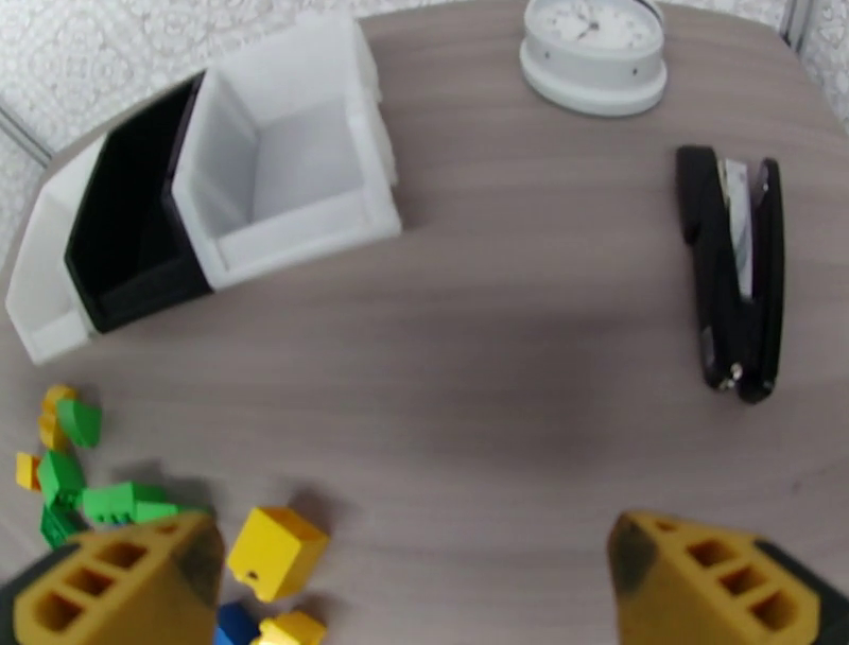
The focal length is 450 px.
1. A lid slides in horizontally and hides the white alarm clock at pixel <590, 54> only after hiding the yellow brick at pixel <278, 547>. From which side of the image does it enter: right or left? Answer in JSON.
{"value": "left"}
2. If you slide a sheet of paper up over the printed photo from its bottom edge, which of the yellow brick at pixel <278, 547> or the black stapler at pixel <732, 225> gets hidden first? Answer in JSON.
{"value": "the yellow brick"}
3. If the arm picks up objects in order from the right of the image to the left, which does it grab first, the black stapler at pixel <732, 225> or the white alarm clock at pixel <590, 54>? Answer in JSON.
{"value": "the black stapler"}
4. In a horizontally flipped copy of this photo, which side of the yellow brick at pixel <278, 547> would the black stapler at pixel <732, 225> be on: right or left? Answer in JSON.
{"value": "left"}
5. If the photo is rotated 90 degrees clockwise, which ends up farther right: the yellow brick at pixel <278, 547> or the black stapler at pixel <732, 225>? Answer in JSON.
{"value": "the black stapler"}
